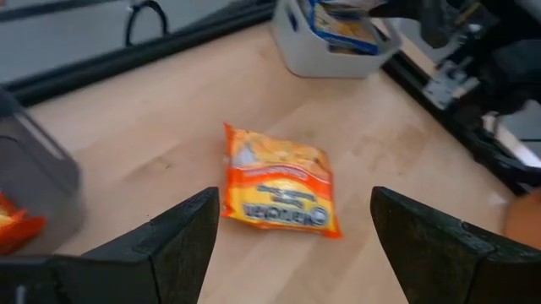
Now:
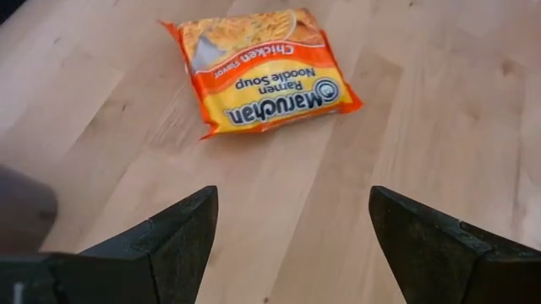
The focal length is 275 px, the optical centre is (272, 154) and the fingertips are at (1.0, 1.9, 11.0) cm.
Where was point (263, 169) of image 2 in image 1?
[249, 257]
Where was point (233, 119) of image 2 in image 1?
[246, 211]
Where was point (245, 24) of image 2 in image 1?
[280, 146]
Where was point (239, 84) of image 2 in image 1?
[260, 187]
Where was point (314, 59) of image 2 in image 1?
[318, 190]
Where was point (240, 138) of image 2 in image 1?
[243, 227]
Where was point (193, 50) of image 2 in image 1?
[238, 150]
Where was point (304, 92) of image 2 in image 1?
[303, 211]
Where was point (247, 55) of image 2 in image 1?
[273, 168]
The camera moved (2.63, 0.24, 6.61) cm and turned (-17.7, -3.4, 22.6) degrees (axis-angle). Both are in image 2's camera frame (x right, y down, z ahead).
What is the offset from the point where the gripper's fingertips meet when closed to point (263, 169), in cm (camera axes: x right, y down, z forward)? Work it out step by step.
Match in image 1: (249, 257)
Lens distortion: small
With the camera's turn undone = (249, 257) rotated by (17.7, 3.4, -22.6) degrees = (289, 167)
Disparity in x = 289 - 263 = 26 px
Pixels from centre = 289 - 272 = 17 px
Depth = (focal length * move right - pixels from centre * move ahead) / disparity = (275 * 2.63 - 17 * 6.61) / 26 = (723.25 - 112.37) / 26 = 610.88 / 26 = 23.5 cm
Right of the camera = (x - centre x) * depth / focal length = (263 - 272) * 23.5 / 275 = -0.8 cm
Down from the camera = (y - centre y) * depth / focal length = (169 - 154) * 23.5 / 275 = 1.3 cm
Offset = (right, down, depth) - fingertips = (-0.8, 1.3, 23.5) - (1.0, 1.9, 11.0) = (-1.8, -0.6, 12.5) cm
Would the fingertips close on that exact spot? no
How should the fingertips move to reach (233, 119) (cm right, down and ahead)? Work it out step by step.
Match in image 1: (246, 211)
Lens distortion: small
With the camera's turn undone = (246, 211) rotated by (17.7, 3.4, -22.6) degrees = (269, 130)
Disparity in x = 269 - 233 = 36 px
Pixels from centre = 269 - 272 = -3 px
Depth = (focal length * move right - pixels from centre * move ahead) / disparity = (275 * 2.63 - (-3) * 6.61) / 36 = (723.25 - (-19.83)) / 36 = 743.08 / 36 = 20.6 cm
Right of the camera = (x - centre x) * depth / focal length = (233 - 272) * 20.6 / 275 = -2.9 cm
Down from the camera = (y - centre y) * depth / focal length = (119 - 154) * 20.6 / 275 = -2.6 cm
Offset = (right, down, depth) - fingertips = (-2.9, -2.6, 20.6) - (1.0, 1.9, 11.0) = (-3.9, -4.5, 9.6) cm
Would the fingertips close on that exact spot? no
